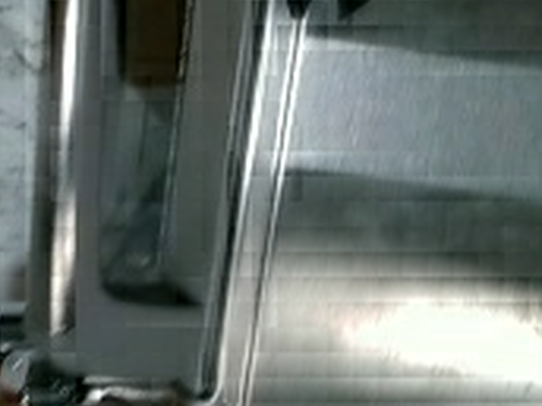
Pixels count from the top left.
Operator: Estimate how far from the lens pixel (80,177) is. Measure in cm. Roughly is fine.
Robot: 26 centimetres
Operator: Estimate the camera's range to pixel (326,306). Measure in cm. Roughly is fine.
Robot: 32 centimetres
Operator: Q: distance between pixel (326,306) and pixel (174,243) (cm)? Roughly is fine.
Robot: 5 centimetres
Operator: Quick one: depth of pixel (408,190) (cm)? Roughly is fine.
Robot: 31 centimetres
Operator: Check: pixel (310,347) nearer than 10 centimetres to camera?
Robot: No
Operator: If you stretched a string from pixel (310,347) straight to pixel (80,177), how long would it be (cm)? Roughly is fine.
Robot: 10 centimetres
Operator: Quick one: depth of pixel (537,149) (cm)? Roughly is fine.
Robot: 33 centimetres
